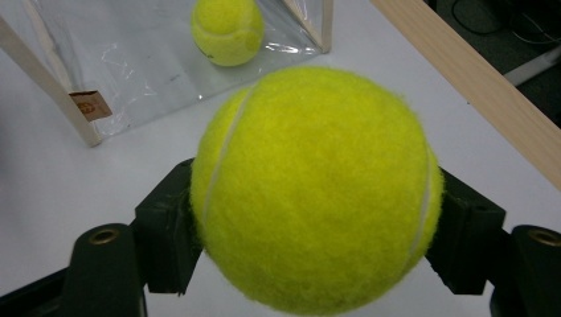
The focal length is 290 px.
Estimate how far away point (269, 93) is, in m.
0.068
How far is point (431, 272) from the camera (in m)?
0.228
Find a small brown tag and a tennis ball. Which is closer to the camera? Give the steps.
Small brown tag: at (90, 102), depth ~ 20.4 cm
Tennis ball: at (316, 181), depth ~ 5.9 cm
Comparison: 5.9 < 20.4
Closer to the camera: tennis ball
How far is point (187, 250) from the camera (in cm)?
7.5
